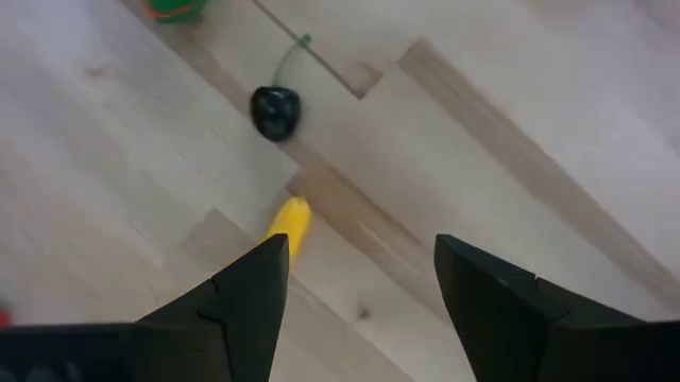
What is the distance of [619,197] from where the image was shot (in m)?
0.178

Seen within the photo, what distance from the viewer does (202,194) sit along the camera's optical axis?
0.569 ft

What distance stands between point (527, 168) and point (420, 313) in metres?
0.093

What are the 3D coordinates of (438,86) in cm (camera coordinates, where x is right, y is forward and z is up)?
(5.0, 17.1, 5.1)

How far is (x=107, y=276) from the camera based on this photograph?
0.177 metres

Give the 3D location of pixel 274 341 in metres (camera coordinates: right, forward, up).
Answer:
(-0.016, 0.087, -0.038)

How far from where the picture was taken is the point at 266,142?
0.562 feet

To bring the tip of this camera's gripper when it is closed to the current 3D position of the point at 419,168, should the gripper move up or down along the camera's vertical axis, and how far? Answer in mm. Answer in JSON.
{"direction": "up", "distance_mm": 30}

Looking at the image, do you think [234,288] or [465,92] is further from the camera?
[465,92]

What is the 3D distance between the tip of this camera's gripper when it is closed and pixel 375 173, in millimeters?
71

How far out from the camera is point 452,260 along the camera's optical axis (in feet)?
0.317

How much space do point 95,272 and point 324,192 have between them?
0.125 metres

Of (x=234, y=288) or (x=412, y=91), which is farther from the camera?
(x=412, y=91)

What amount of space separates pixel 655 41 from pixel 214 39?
218 mm

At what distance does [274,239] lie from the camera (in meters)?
0.099

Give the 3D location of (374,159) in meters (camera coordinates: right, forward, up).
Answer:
(0.018, 0.174, 0.016)

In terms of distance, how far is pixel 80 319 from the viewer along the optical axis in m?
0.179

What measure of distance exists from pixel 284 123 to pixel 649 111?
184 mm

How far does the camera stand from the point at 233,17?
167 mm

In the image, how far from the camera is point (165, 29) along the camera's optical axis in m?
0.167

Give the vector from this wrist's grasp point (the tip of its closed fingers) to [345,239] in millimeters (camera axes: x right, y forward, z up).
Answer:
(-6, 68, -6)

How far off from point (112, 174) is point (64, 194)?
0.027 metres

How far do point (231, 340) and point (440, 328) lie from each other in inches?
5.96

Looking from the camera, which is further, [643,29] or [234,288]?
[643,29]

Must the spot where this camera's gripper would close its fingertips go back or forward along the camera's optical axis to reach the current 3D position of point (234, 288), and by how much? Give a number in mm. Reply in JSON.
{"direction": "back", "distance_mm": 40}
